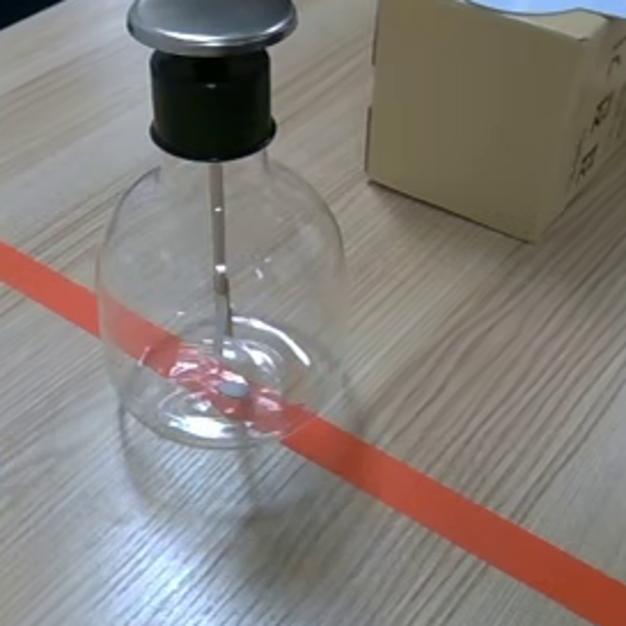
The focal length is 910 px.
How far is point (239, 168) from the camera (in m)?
0.287
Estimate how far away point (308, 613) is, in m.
0.298
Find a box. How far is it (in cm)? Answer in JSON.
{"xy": [503, 108], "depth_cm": 40.0}
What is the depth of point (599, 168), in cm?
46.5
